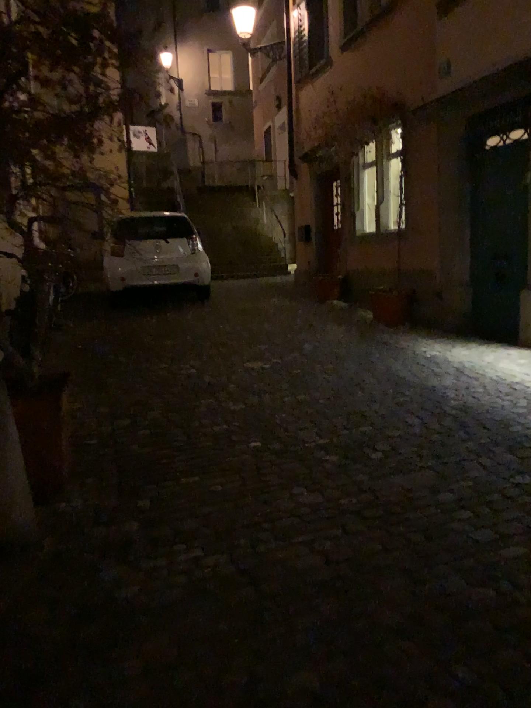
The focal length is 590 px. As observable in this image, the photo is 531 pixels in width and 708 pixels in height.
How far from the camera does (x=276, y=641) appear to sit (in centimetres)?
190

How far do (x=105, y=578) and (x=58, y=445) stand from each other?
2.75 feet

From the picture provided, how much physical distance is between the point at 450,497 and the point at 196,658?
56.9 inches

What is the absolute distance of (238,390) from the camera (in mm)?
4645

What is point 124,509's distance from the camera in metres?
2.90

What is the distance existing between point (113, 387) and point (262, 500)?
2369 millimetres

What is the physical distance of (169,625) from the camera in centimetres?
201

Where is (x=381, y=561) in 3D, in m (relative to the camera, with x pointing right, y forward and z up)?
(0.46, 2.30, -0.84)

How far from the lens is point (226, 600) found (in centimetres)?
212

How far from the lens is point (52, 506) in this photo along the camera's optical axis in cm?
291

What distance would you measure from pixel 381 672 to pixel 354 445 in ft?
5.85

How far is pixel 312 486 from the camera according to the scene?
9.82 feet

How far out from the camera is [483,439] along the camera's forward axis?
3.41m

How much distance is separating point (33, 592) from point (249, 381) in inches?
109

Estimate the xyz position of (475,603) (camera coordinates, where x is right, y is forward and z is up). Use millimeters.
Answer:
(724, 2012, -880)

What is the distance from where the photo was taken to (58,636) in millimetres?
2002

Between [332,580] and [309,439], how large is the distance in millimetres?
1444

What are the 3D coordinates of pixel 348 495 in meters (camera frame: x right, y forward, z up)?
(0.41, 2.87, -0.73)
